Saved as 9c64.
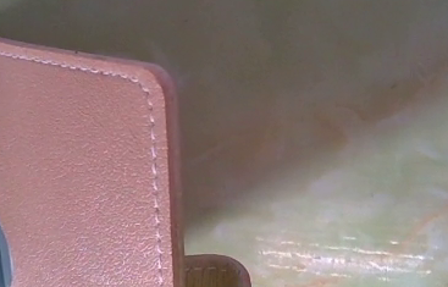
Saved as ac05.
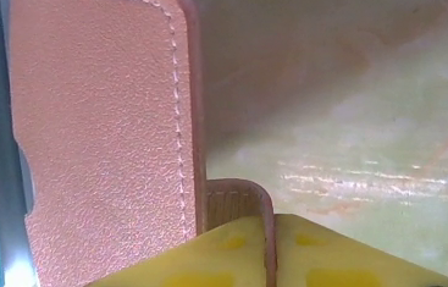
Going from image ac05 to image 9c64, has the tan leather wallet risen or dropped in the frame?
Dropped
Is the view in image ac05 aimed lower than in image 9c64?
Yes
